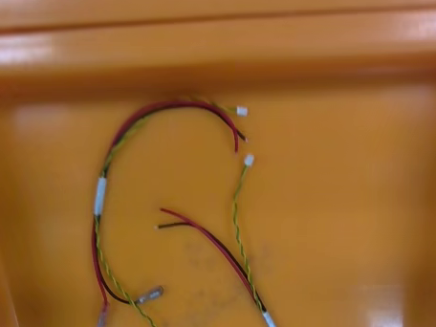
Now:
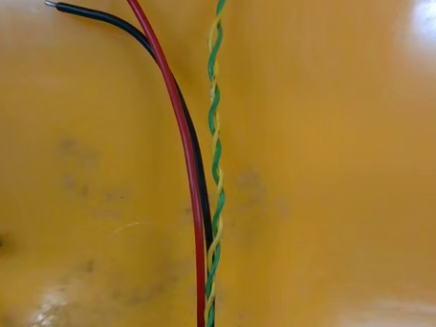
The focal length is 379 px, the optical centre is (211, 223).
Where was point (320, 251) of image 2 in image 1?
[302, 269]
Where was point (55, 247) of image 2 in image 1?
[185, 287]
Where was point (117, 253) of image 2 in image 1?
[213, 285]
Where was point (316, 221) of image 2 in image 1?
[297, 256]
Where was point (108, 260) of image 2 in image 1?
[209, 289]
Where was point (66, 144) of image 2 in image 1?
[186, 245]
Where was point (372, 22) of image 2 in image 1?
[302, 178]
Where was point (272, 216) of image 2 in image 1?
[278, 258]
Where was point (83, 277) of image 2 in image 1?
[199, 298]
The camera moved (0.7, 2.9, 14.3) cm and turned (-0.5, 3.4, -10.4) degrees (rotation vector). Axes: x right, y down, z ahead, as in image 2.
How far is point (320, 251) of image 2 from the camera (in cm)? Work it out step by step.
Same point in image 1: (302, 269)
Lens distortion: small
Without the rotation = (302, 269) rotated by (0.5, -3.4, 10.4) degrees = (269, 279)
Parallax in x = 269 - 320 = -51 px
Pixels from centre = 269 - 211 = 58 px
Depth = (focal length × move right - pixels from centre × move ahead) / parallax = (379 × 0.7 - 58 × 14.3) / (-51) = (265.3 - 829.4) / (-51) = -564.1 / (-51) = 11.1 cm
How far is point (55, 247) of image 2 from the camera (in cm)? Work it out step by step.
Same point in image 1: (185, 287)
Lens distortion: small
Without the rotation = (185, 287) rotated by (0.5, -3.4, 10.4) degrees = (152, 276)
Parallax in x = 152 - 55 = 97 px
Pixels from centre = 152 - 211 = -59 px
Depth = (focal length × move right - pixels from centre × move ahead) / parallax = (379 × 0.7 - (-59) × 14.3) / 97 = (265.3 - (-843.7)) / 97 = 1109 / 97 = 11.4 cm
